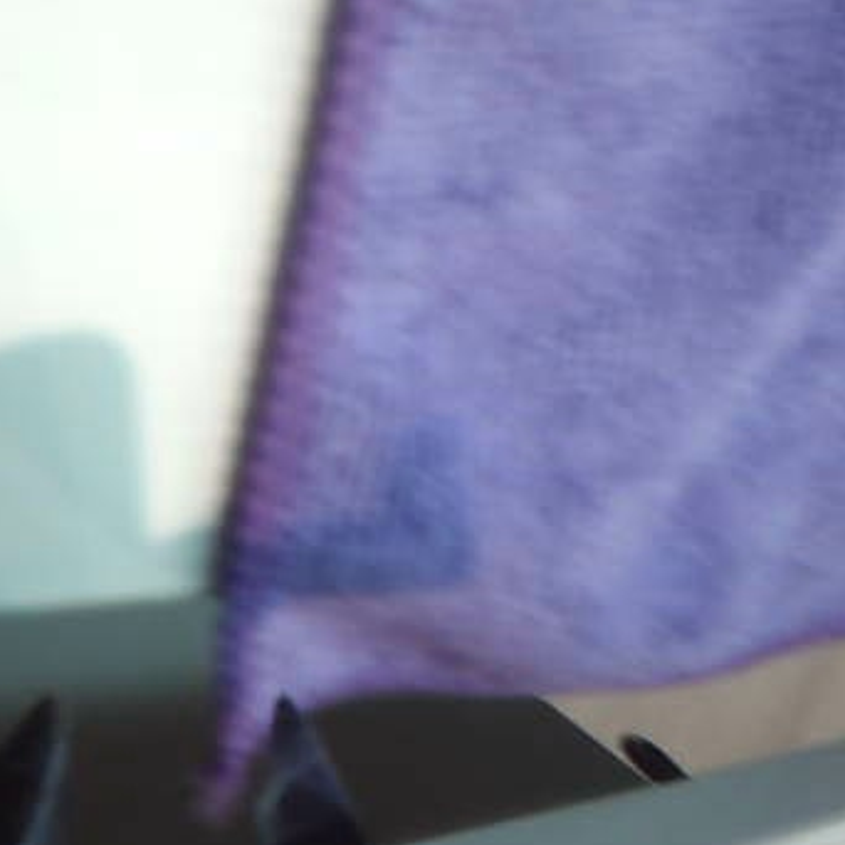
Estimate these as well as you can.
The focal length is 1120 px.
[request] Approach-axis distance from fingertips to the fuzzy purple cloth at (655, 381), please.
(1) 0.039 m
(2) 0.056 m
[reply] 1
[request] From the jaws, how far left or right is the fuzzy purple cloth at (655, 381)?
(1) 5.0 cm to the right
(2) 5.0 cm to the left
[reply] 1
